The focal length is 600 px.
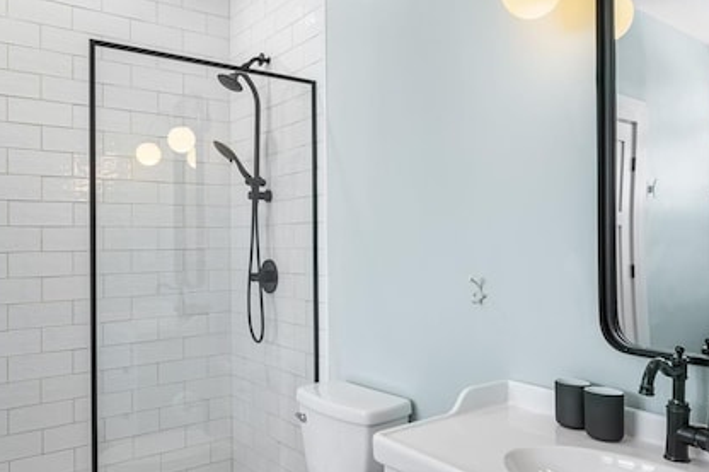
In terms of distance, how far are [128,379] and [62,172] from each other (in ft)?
3.87

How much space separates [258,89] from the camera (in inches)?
93.9

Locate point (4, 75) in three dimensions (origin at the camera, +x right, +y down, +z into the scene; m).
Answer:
(-1.51, -0.69, 2.65)

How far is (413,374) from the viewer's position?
1.99 metres

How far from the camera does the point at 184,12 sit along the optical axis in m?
3.10

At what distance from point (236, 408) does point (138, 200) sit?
891mm

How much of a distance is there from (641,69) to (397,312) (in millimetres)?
1078

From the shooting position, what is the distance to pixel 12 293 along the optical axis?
265 cm

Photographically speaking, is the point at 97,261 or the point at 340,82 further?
the point at 340,82

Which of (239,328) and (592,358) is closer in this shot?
(592,358)

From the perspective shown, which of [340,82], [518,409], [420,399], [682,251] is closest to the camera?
[682,251]

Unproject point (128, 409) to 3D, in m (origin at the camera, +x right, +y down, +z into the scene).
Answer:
(-0.77, 0.60, 2.09)

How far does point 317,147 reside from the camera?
98.5 inches

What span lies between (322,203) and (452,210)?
30.4 inches

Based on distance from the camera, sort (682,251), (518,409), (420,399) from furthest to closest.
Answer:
(420,399) > (518,409) > (682,251)

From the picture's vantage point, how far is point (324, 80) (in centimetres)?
245

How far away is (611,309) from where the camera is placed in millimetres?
1397

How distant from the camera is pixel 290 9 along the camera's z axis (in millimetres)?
2688

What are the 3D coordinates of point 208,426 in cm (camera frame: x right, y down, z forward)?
(-55, 72, 230)

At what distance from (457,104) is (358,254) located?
709 mm

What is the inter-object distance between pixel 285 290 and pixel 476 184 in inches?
40.8

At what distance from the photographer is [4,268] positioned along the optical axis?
8.63ft

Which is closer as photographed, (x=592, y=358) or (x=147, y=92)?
(x=592, y=358)
